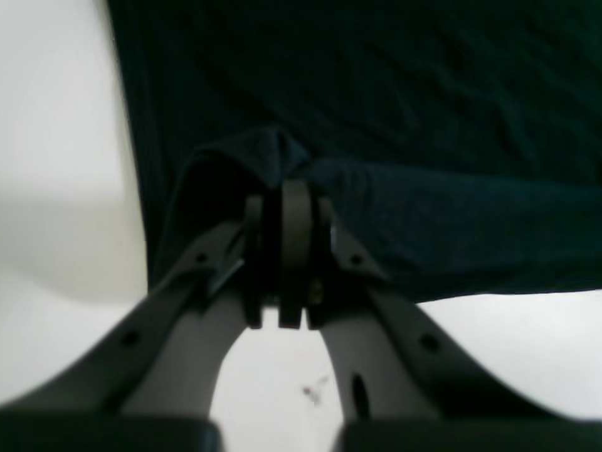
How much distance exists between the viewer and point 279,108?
231mm

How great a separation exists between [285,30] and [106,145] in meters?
0.15

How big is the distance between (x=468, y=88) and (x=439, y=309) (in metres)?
0.16

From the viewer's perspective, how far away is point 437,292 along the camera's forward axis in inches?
8.58

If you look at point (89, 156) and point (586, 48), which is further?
point (586, 48)

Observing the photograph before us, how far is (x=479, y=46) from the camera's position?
276 millimetres

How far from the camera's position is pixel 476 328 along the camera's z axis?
9.10 inches

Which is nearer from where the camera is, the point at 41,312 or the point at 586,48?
the point at 41,312

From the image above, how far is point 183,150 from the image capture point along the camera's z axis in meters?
0.21

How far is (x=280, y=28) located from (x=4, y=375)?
0.921 feet

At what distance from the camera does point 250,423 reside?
0.20m

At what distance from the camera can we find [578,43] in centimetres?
29.7

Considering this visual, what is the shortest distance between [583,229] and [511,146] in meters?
0.07

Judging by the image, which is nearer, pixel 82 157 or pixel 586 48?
pixel 82 157

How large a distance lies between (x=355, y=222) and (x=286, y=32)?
0.487ft

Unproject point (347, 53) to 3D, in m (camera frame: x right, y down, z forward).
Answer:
(0.033, -0.125, 0.251)

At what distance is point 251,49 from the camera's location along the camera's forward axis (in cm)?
23.9

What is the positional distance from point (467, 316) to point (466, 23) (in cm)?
22.6

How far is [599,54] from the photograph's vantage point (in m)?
0.30

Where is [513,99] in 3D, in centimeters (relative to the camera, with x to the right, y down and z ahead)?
(16.2, -9.7, 27.0)

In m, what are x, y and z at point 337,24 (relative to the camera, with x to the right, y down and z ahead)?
(0.026, -0.149, 0.256)
